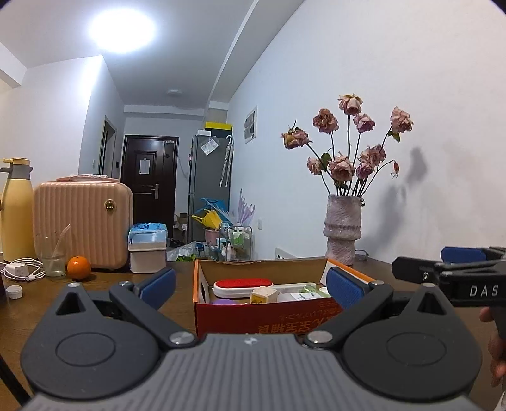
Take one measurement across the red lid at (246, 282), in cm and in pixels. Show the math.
Actual size: about 12.5 cm
Edge pixels: (215, 284), (272, 282)
Apparent size = sqrt((272 - 215)^2 + (284 - 282)^2) = 57 px
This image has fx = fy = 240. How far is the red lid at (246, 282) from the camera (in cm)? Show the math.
Distance from the camera = focal length * actual size / apparent size = 240 * 12.5 / 57 = 52.6 cm
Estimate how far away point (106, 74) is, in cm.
247.0
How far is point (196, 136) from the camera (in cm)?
311.4
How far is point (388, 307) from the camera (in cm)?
8.2
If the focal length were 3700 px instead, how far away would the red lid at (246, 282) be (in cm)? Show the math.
Distance from the camera = focal length * actual size / apparent size = 3700 * 12.5 / 57 = 811.4 cm
